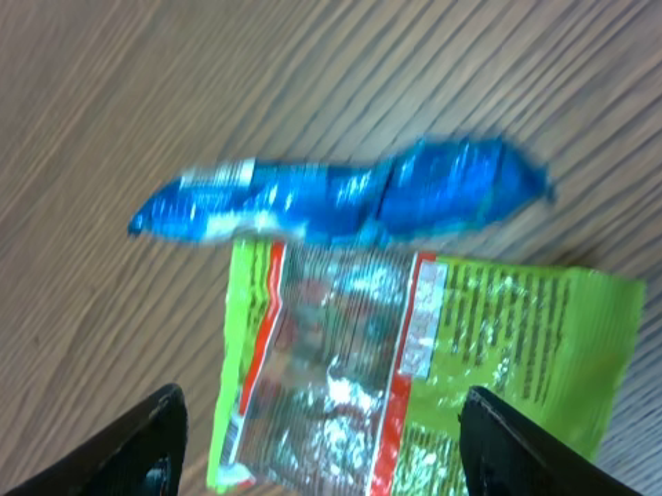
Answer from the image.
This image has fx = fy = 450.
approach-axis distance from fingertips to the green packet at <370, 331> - 108 mm
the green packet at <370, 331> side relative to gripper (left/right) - Right
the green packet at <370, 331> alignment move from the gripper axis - 23 mm right, 56 mm down
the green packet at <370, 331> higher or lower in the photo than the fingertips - Higher
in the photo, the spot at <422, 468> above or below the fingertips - Below
